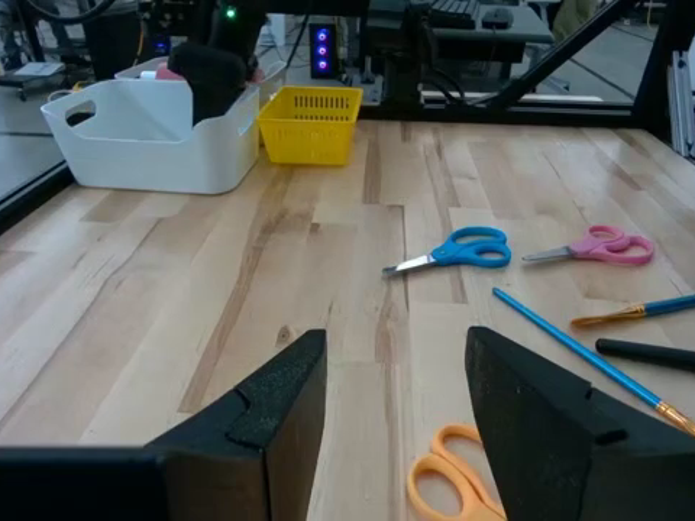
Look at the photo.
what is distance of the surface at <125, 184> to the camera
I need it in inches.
approximately 19.8 inches
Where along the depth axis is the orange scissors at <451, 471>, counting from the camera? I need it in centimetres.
approximately 22.7 centimetres
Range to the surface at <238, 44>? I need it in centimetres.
approximately 46.4 centimetres
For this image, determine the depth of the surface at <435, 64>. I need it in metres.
approximately 0.673 metres
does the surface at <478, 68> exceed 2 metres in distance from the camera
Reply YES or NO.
NO
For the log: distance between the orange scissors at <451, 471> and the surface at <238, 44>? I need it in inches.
approximately 16.8 inches
